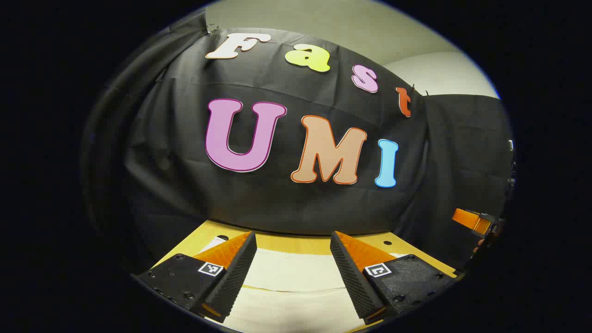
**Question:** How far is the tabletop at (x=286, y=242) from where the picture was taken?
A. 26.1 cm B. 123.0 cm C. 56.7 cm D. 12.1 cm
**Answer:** C.

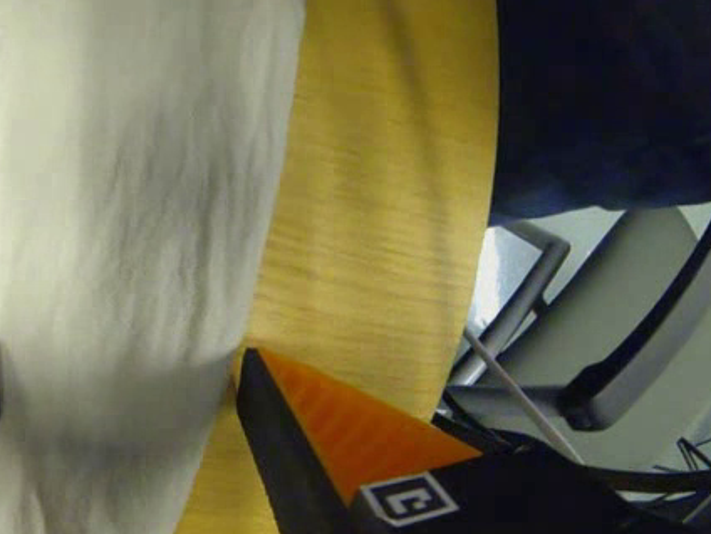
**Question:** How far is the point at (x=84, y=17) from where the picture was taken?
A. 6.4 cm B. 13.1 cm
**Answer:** B.

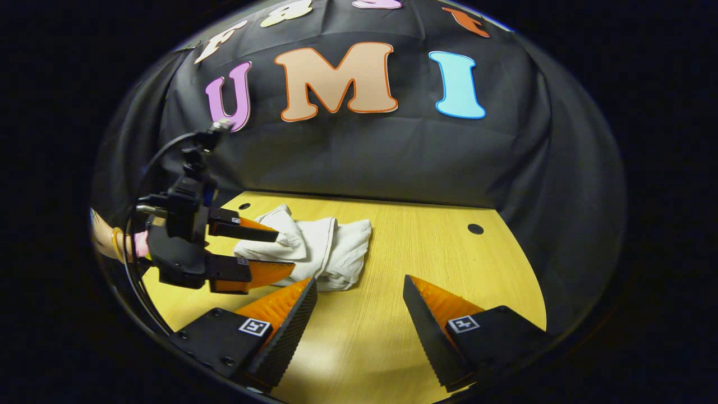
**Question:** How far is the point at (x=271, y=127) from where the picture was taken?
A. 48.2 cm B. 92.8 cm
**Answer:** A.

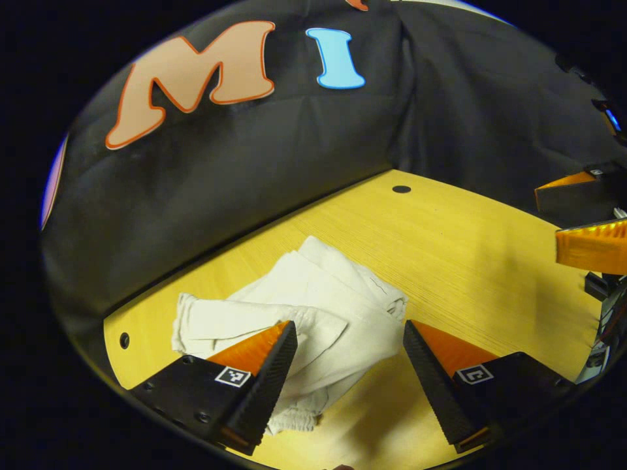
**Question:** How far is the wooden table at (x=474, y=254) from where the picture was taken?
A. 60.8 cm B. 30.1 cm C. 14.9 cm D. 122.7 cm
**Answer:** B.

